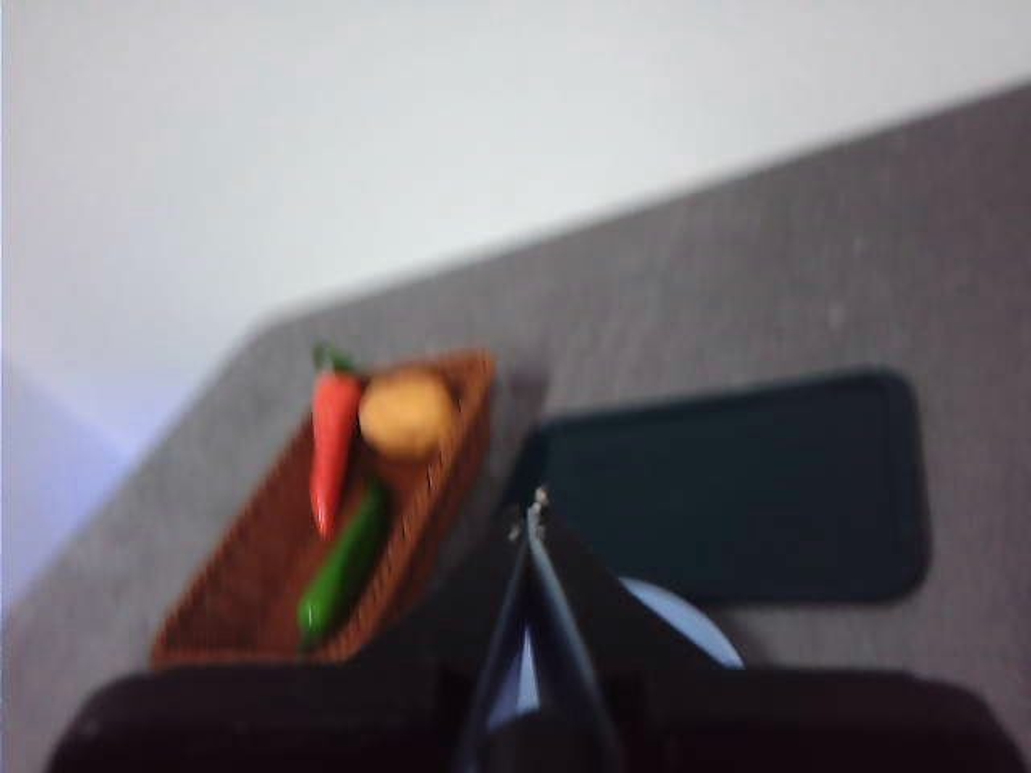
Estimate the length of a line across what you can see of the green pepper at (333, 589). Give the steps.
Real size ≈ 12.0 cm
Edge pixels: (300, 648), (385, 500)
Size in the image = √((385 - 300)² + (648 - 500)²) = 171 px
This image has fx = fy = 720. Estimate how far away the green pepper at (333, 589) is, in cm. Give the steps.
Depth = focal length × real size / size in the image = 720 × 12.0 / 171 = 50.5 cm
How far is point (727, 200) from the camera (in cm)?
70.2
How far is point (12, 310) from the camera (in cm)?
119.8
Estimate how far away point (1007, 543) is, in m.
0.35
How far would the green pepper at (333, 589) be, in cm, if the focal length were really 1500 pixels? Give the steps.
Depth = focal length × real size / size in the image = 1500 × 12.0 / 171 = 105.3 cm
